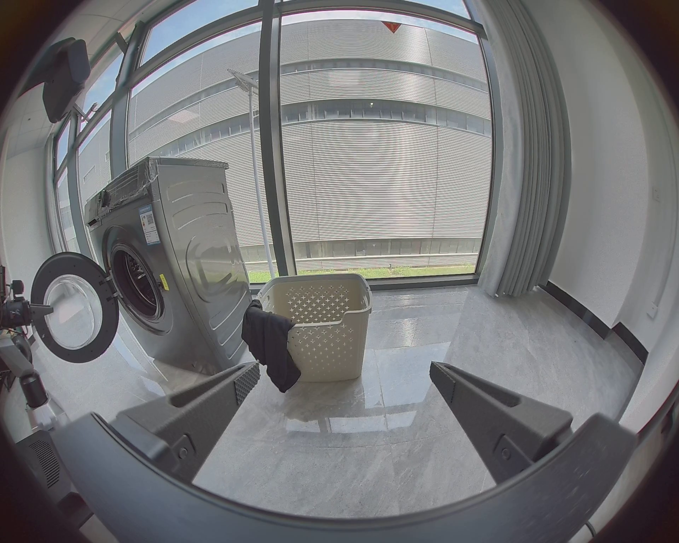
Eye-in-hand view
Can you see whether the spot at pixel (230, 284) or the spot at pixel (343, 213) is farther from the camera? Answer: spot at pixel (343, 213)
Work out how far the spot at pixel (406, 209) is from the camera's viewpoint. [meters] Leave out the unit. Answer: 1.105
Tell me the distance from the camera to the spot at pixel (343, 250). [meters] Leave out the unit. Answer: 1.226
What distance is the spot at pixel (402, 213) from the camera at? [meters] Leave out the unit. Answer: 1.118
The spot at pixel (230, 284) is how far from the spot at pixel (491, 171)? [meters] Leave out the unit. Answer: 1.725
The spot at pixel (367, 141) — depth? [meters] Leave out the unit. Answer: 0.936
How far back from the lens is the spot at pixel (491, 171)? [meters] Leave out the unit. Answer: 0.963
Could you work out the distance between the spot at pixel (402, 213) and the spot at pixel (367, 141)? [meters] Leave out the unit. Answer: 0.496
